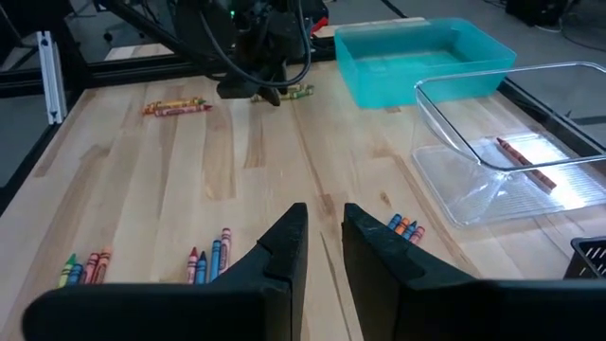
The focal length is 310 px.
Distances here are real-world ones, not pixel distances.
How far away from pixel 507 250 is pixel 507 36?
3118mm

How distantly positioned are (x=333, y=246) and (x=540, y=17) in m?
3.560

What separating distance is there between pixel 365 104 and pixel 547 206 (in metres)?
0.271

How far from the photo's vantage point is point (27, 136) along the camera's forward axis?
0.473 metres

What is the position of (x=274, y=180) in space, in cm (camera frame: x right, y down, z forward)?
(-3.4, 1.3, 38.9)

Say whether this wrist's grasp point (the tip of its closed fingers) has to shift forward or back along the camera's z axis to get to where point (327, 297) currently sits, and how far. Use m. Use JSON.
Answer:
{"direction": "forward", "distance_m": 0.170}

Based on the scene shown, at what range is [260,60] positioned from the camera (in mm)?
422

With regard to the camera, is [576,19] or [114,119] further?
[576,19]

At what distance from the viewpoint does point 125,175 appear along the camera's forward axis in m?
0.403

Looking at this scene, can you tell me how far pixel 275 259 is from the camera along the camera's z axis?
0.221 feet

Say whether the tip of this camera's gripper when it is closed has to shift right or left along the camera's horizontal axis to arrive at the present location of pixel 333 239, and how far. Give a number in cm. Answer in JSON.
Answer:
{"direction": "right", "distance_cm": 2.4}

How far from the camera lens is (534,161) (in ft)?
1.298

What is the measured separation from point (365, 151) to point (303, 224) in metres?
0.346

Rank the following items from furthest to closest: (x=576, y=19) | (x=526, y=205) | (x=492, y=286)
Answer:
(x=576, y=19) → (x=526, y=205) → (x=492, y=286)

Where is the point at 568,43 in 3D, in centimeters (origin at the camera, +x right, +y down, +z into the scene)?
(221.3, -104.5, 252.5)

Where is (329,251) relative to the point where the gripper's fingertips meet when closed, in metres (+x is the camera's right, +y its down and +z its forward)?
(0.018, 0.064, 0.204)

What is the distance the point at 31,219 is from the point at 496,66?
658 mm

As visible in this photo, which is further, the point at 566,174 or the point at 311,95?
the point at 311,95

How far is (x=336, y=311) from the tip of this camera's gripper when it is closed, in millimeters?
194

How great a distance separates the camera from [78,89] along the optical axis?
0.563m

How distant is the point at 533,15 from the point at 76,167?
366.3 cm

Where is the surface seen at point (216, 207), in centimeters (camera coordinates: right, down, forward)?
(-9.8, 4.5, 36.0)

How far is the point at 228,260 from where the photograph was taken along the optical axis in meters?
0.309

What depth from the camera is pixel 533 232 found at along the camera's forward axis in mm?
320

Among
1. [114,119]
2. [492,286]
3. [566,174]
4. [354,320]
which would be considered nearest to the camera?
[492,286]

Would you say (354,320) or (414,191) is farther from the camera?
(414,191)

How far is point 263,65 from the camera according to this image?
428 mm
